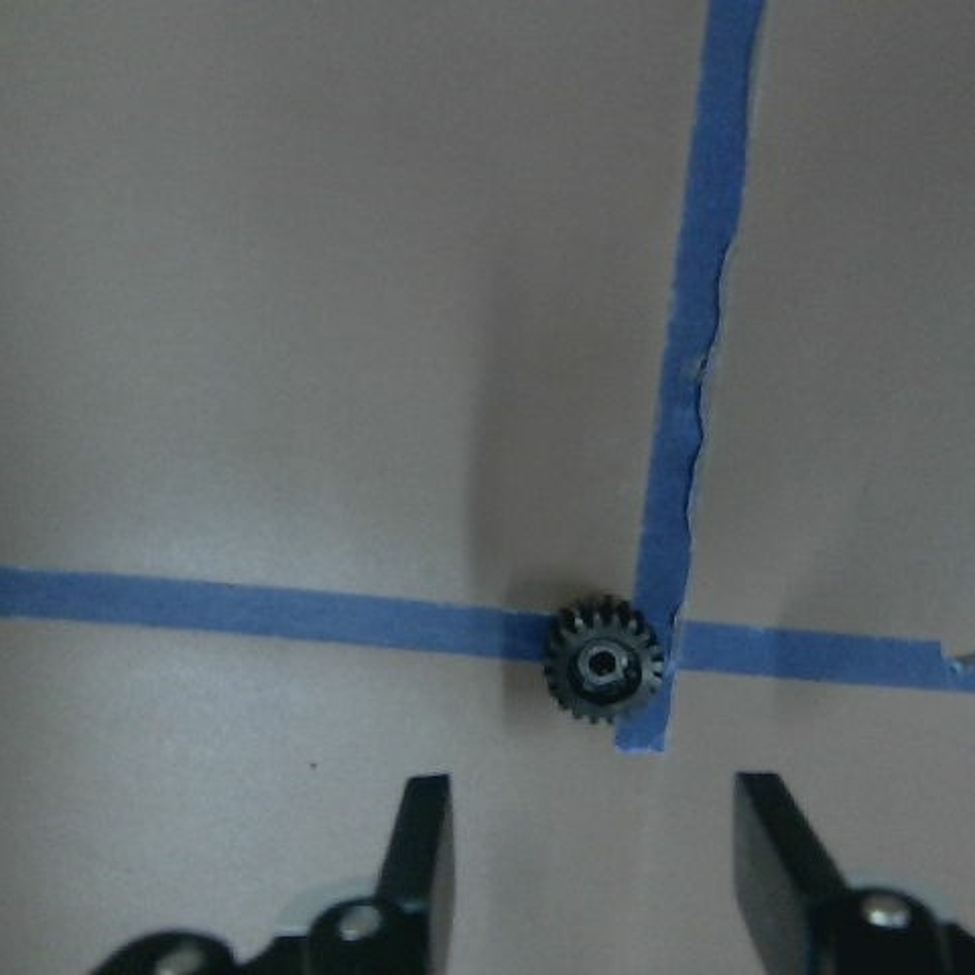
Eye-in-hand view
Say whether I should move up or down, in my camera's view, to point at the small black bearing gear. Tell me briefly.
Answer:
It has to go up to point at the small black bearing gear.
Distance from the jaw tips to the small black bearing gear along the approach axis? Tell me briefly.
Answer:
I'd say 1.7 centimetres.
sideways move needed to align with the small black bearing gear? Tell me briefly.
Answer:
0.4 centimetres right.
